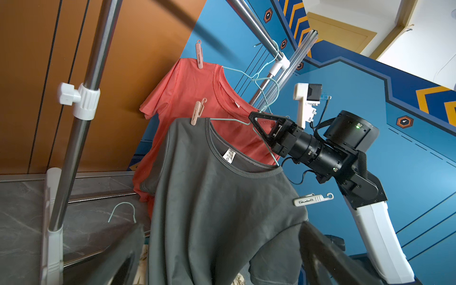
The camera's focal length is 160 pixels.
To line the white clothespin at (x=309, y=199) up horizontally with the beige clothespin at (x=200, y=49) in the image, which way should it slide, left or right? left
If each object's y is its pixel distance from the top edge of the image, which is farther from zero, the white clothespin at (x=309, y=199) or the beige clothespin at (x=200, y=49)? the white clothespin
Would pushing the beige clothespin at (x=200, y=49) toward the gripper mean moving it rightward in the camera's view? yes
